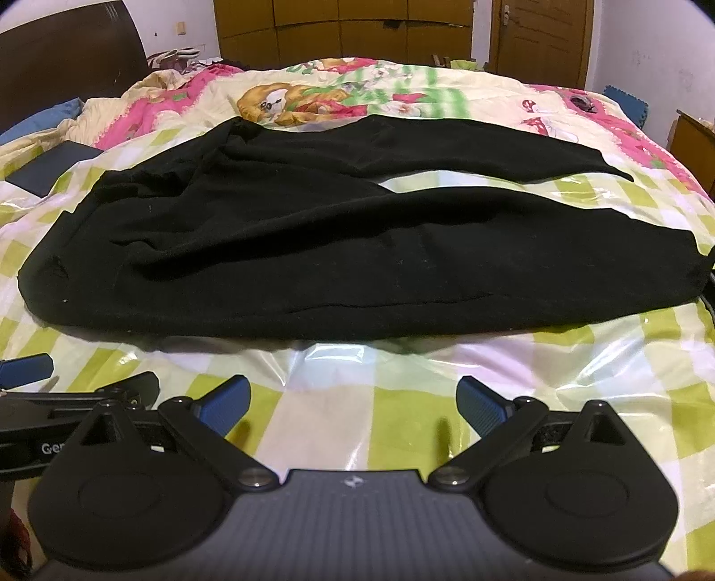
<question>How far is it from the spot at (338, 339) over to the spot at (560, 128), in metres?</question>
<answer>0.650 m</answer>
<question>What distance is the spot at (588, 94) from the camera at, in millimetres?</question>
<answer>The spot at (588, 94) sits about 861 mm away.</answer>
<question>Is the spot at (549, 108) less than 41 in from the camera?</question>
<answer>Yes.</answer>
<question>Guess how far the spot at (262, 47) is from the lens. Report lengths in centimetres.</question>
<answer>I'd say 165.0 cm.</answer>
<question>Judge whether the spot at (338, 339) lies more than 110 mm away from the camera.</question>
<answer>Yes.</answer>
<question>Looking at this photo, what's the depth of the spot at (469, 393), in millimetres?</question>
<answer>Roughly 123 mm.</answer>
